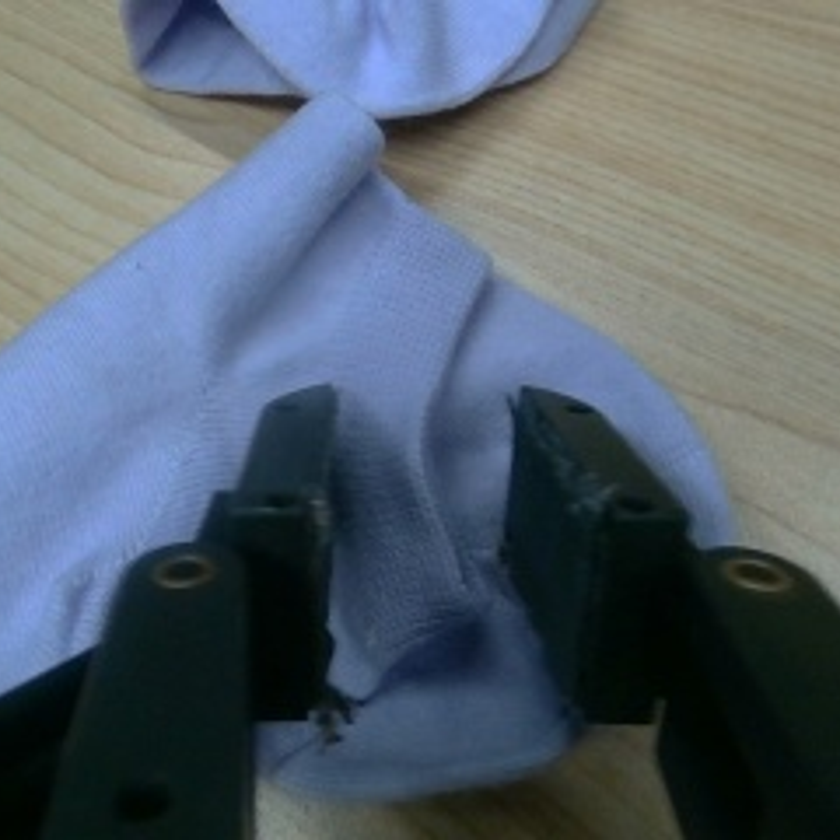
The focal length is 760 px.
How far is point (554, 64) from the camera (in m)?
0.147
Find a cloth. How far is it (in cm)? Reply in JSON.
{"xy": [407, 57], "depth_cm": 13.8}
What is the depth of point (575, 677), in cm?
7.5
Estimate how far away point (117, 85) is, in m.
0.164
